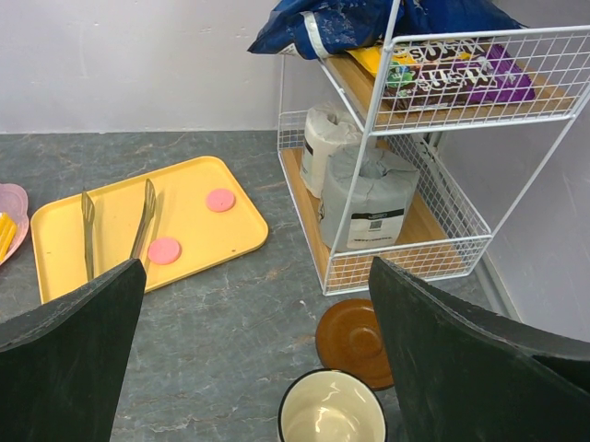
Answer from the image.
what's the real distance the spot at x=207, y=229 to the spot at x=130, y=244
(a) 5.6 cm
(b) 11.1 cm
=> (b)
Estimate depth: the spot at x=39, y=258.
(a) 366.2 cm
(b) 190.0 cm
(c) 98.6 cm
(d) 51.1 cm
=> (d)
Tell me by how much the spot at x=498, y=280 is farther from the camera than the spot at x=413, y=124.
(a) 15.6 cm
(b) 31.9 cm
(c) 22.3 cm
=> (c)
